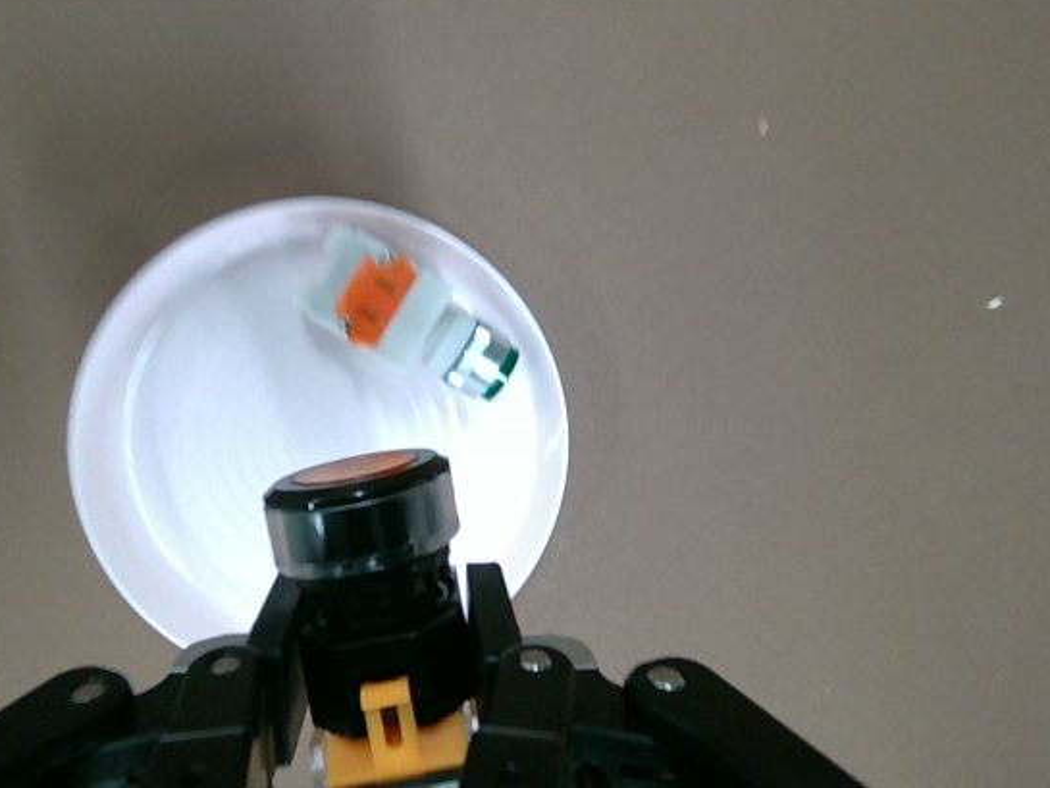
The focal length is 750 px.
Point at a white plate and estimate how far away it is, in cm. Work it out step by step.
Position in the image: (212, 392)
Edges: (70, 448), (555, 371)
Apparent span = √((555 - 70)² + (448 - 371)²) = 491 px
Actual span ≈ 18.2 cm
Distance from the camera = focal length · actual span / apparent span = 750 · 18.2 / 491 = 27.8 cm
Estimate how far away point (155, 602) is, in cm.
28.2
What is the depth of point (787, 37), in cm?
29.8
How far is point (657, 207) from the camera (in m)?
0.299
